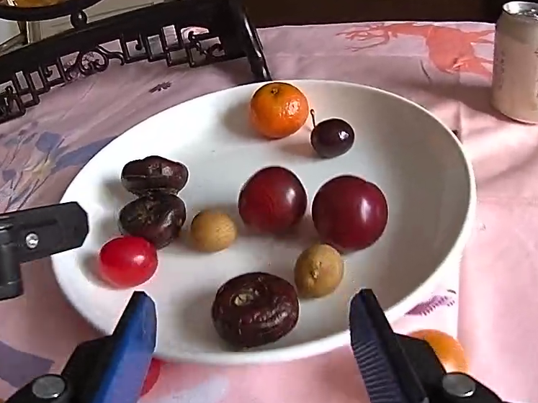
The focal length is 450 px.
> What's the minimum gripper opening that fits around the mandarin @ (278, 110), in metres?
Probably around 0.046 m.
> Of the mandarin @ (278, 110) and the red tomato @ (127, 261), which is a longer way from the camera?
The mandarin, by depth.
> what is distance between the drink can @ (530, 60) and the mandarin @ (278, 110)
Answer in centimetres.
roughly 20.2 cm
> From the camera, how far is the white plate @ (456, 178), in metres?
0.233 m or so.
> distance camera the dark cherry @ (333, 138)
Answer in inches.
11.7 in from the camera.
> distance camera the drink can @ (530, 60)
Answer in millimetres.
The depth is 282 mm.
